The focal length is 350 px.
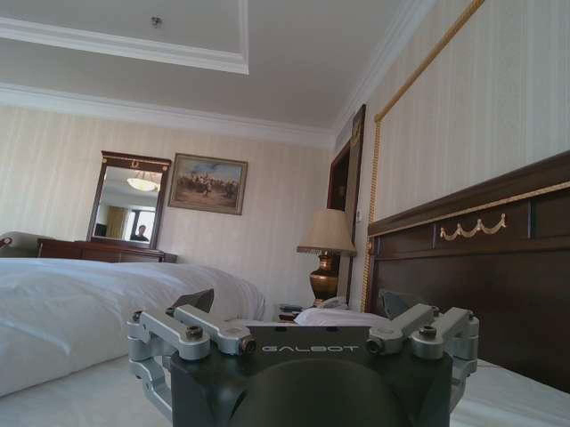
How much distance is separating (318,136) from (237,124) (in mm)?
936

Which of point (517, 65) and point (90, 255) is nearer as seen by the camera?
point (517, 65)

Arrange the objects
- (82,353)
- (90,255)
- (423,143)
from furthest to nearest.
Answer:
(90,255) > (423,143) > (82,353)

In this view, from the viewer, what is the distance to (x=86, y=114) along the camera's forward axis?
151.39 inches

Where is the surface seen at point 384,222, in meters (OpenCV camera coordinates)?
(0.563, 0.039, 1.894)

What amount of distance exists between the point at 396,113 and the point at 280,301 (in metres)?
2.323

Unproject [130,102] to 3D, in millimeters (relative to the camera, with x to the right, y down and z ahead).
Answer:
(-1658, -1250, 3828)

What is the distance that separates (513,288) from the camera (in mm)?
920

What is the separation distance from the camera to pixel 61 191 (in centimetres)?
370.5

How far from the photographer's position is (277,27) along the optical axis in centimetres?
242.3

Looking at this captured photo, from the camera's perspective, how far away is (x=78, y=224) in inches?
144.50

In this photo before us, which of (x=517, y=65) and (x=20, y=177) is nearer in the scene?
(x=517, y=65)

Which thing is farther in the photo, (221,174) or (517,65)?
(221,174)

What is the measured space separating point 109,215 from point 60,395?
337.7cm

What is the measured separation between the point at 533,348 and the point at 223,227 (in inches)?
126.23

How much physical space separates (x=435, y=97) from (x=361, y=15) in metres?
0.995

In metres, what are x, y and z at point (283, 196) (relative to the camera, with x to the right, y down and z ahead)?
(0.033, -0.218, 3.890)

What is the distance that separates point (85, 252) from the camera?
318.9 cm

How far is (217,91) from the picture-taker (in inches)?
134.31

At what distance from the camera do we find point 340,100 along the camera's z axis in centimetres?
331.7

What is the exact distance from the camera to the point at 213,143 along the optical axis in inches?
154.18

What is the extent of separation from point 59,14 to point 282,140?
2.288 meters

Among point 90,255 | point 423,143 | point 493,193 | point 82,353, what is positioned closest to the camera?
point 82,353
